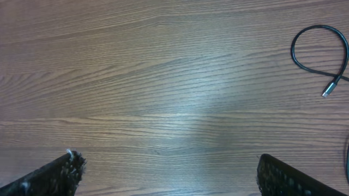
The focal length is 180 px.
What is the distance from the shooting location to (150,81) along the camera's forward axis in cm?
39.9

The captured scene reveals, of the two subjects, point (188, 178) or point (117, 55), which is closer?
point (188, 178)

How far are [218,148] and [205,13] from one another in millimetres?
288

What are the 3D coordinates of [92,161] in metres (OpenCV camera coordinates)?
(-0.191, 0.154, 0.419)

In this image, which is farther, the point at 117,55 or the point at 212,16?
the point at 117,55

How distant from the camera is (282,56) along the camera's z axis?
1.144ft

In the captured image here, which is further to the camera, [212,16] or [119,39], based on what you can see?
[119,39]

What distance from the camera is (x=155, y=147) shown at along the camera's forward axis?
39.2 centimetres

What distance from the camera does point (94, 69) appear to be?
42.7cm

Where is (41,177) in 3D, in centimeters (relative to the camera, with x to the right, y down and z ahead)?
(-4.9, 3.0, 6.6)

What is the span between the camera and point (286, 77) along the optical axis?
0.346m

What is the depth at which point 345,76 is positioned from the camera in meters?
0.327

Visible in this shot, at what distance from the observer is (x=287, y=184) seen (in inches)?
2.81

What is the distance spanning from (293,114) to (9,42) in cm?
72.1

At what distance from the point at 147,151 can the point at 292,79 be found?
0.334 meters

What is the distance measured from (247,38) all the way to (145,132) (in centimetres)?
29.7

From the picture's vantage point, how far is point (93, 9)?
0.434 metres
